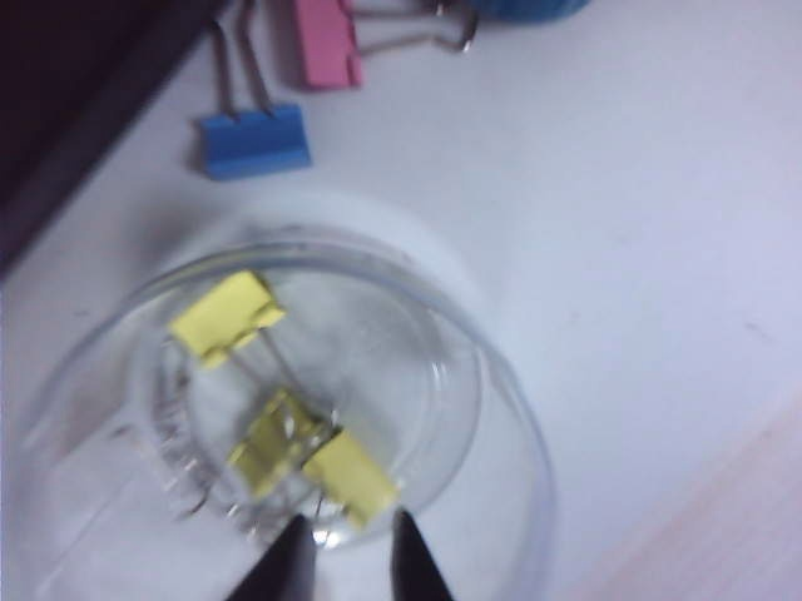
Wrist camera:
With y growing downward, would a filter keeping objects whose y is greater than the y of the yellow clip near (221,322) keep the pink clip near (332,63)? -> no
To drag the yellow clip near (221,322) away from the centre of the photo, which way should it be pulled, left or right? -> left
